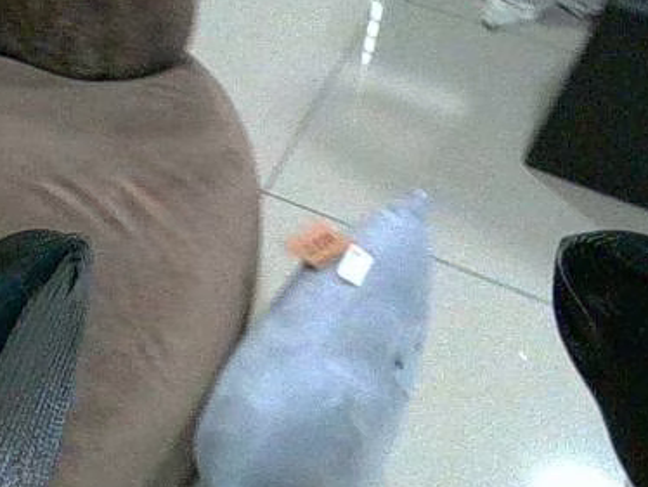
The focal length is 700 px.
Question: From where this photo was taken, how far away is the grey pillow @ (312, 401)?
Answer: I'd estimate 473 millimeters.

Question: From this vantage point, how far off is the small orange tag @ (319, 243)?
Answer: Roughly 528 millimeters from the viewpoint.

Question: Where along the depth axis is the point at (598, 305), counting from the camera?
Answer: 96 millimeters or so.

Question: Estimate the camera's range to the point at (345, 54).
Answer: It's roughly 1146 millimeters from the lens.

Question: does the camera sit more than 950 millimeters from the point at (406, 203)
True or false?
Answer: false

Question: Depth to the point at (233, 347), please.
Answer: Maybe 533 millimeters.

